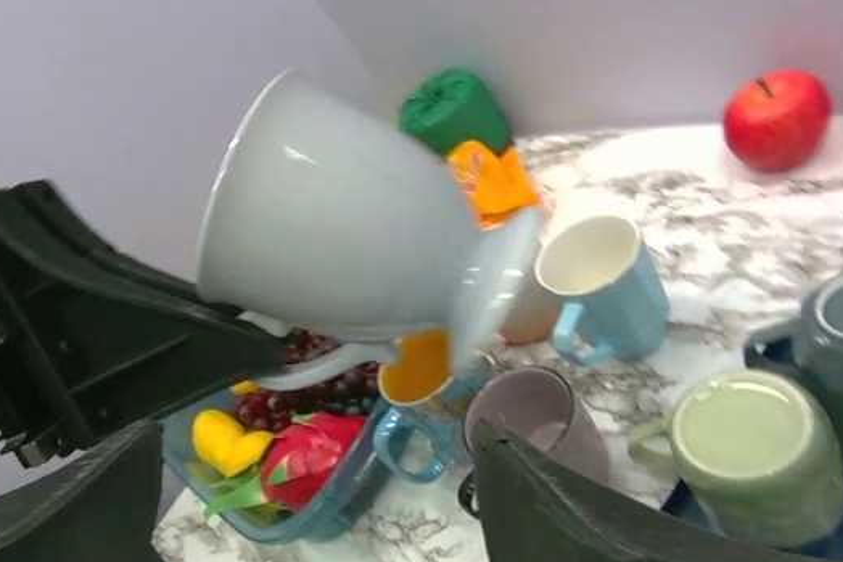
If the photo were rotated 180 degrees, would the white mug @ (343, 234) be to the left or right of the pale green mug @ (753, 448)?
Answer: right
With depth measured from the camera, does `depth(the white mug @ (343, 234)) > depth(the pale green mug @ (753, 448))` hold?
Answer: no
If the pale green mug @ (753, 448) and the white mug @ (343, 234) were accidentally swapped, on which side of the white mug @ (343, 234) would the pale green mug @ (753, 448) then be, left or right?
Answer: left
